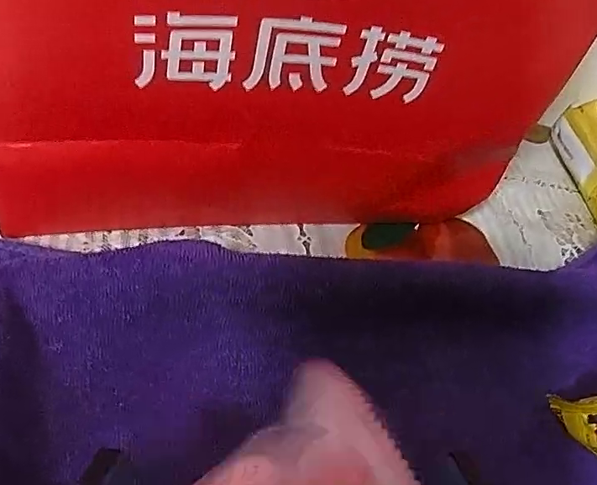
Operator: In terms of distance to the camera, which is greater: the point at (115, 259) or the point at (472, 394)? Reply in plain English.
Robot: The point at (472, 394) lies farther out.
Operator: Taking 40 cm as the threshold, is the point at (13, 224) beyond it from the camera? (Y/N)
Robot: N
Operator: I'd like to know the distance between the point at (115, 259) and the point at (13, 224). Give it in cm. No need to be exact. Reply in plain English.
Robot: Roughly 7 cm.
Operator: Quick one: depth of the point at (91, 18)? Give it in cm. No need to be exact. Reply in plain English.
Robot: I'd say 13 cm.
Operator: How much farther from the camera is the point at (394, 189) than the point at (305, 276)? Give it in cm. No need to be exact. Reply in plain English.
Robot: Roughly 5 cm.
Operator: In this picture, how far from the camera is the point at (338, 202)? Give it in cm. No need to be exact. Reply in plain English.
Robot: Looks like 22 cm.
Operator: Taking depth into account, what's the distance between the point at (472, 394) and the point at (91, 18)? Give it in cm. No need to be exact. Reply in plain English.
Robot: About 18 cm, straight-line.
